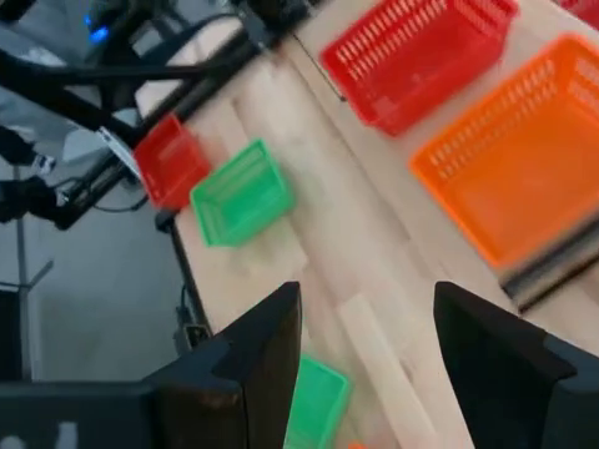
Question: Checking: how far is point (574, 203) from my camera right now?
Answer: 28.6 centimetres

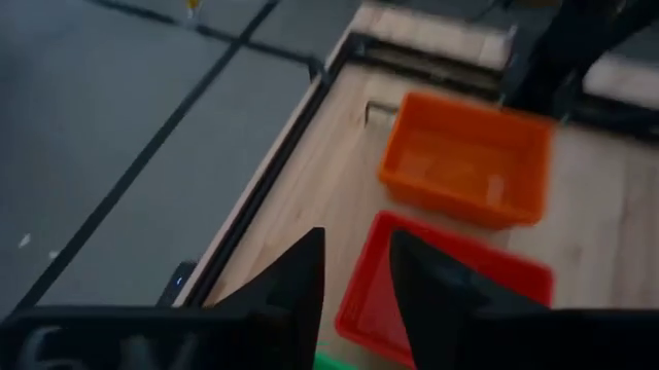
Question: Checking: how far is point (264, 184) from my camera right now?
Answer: 55.7 centimetres

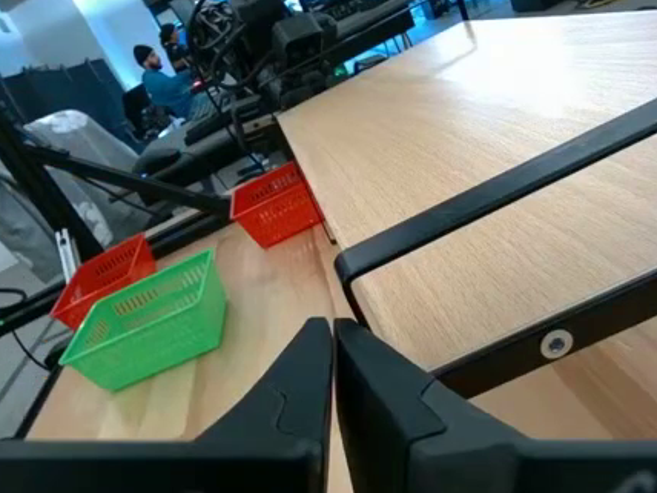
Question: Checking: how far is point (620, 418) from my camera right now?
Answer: 24.5 centimetres

